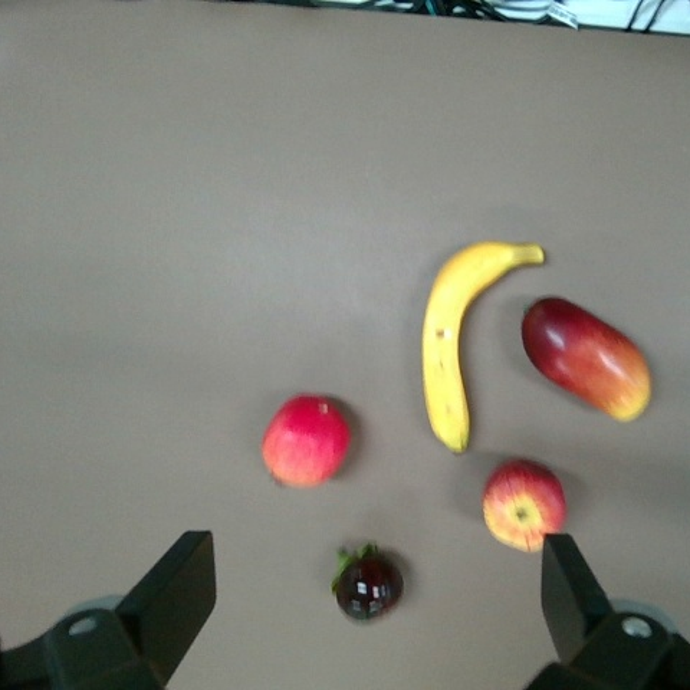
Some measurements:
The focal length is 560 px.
### the depth at the small red apple seen at (308, 434) (cm)?
~47.5 cm

### will need to grip the small red apple seen at (308, 434), how wide is it
(Unit: cm)
~7.9 cm

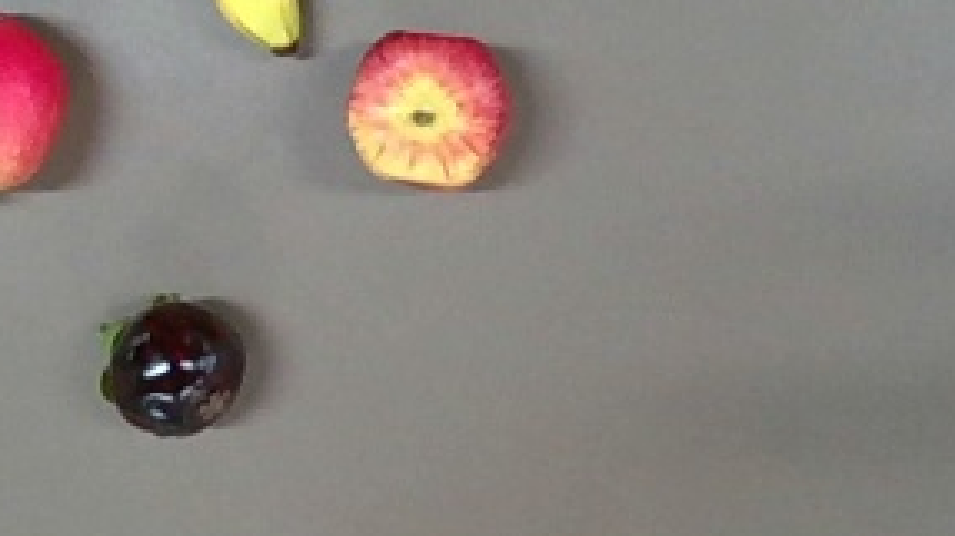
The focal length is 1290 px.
### the depth at the small red apple seen at (430, 91) (cm)?
~51.9 cm

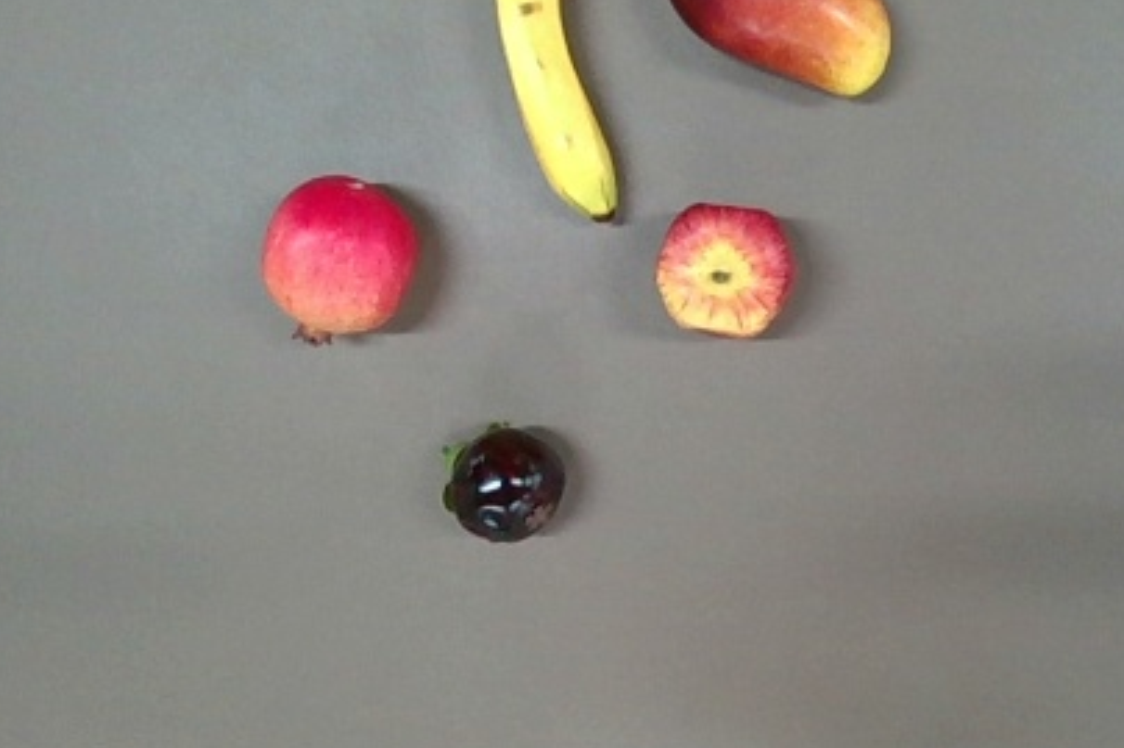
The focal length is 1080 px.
### the depth at the small red apple seen at (727, 268) (cm)?
~51.3 cm

